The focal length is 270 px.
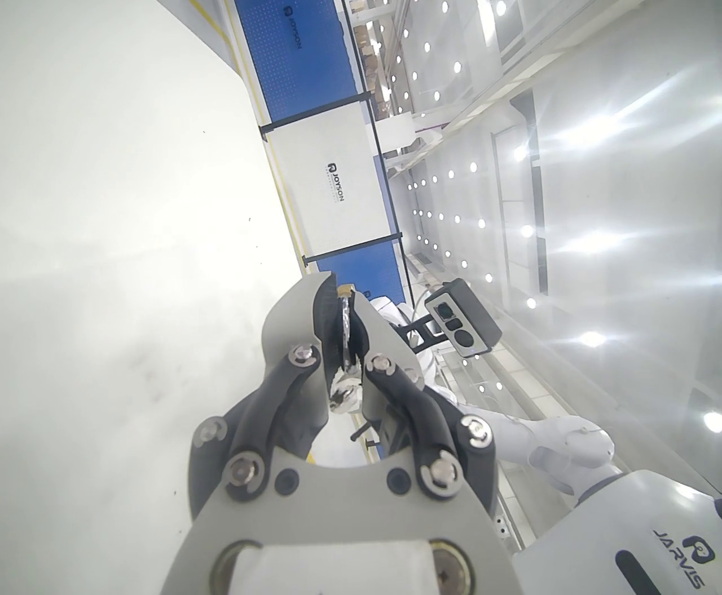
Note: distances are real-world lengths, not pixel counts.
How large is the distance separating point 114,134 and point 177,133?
99 millimetres

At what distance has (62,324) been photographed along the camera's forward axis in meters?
0.142

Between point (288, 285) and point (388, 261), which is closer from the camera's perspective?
point (288, 285)

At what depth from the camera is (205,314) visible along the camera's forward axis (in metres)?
0.270

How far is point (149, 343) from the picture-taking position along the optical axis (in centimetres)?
19.7

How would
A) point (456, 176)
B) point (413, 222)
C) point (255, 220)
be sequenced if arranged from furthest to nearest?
point (413, 222) → point (456, 176) → point (255, 220)

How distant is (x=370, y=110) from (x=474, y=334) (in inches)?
119.53

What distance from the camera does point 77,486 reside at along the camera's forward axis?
13.0 cm

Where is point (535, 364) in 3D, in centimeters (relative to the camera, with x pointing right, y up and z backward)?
(381.6, -137.9, -541.7)

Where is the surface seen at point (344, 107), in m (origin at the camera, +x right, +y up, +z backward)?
(-0.052, 1.870, -2.594)

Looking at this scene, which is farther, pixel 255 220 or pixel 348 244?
pixel 348 244

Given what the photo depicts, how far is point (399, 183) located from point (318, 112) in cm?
543.8

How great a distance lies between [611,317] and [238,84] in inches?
202.07

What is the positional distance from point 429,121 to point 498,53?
1939mm

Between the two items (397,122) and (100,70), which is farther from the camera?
(397,122)

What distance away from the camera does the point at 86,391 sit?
147mm

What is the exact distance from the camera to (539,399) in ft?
16.713

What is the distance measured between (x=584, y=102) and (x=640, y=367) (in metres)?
3.704

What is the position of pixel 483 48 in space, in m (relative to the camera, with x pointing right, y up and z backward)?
(2.256, 4.216, -4.249)

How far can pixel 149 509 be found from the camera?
0.548 feet

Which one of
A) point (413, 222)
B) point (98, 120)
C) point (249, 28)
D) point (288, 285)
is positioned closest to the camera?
point (98, 120)

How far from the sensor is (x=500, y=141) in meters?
5.031

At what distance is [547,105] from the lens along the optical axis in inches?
155.10
